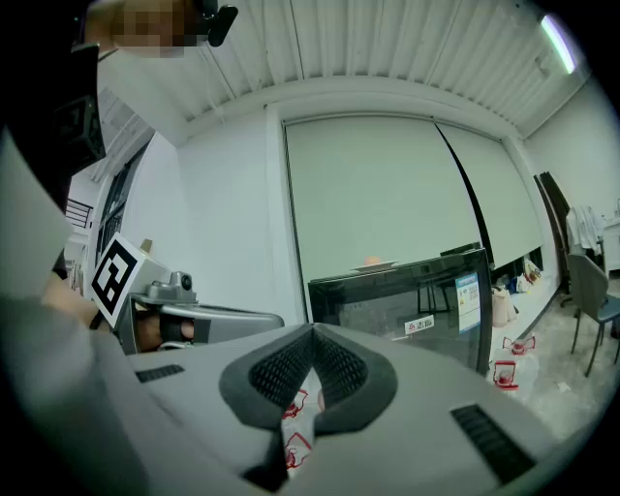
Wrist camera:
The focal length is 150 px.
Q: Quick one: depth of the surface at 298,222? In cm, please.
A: About 100.4 centimetres.
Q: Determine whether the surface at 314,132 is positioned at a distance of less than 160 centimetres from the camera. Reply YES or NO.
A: YES
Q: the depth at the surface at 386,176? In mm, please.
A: Looks like 1032 millimetres.
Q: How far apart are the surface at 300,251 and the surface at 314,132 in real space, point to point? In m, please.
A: Approximately 1.112 metres.
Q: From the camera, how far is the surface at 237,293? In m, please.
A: I'd estimate 0.797 metres.
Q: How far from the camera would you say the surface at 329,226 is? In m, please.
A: It's about 0.993 metres away.
